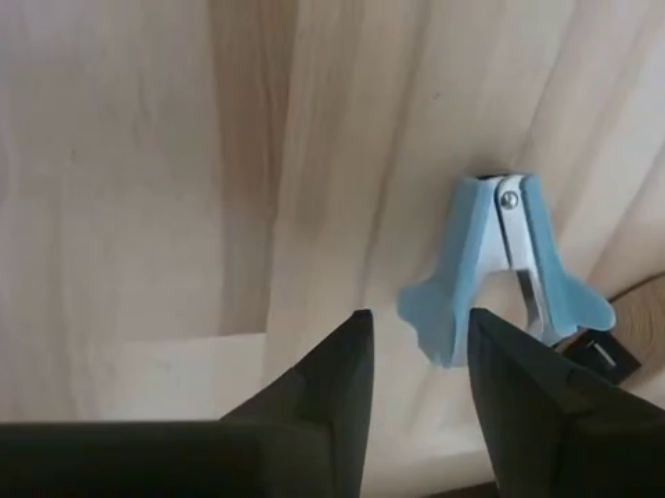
1. Please state the horizontal and vertical adjustment that aligns the gripper's axis with the light blue stapler remover at (499,234). Don't use digits.
right two centimetres; up two centimetres
